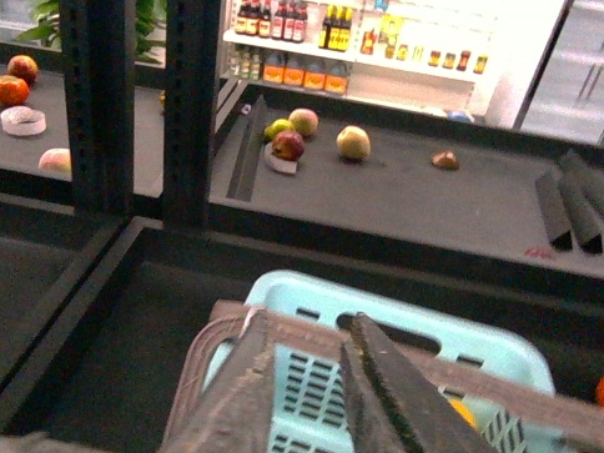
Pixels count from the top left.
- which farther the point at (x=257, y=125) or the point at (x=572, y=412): The point at (x=257, y=125)
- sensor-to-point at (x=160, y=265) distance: 31.7 inches
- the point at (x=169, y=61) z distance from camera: 26.7 inches
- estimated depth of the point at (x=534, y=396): 11.9 inches
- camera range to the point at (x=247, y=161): 45.4 inches
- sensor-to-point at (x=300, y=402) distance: 22.3 inches
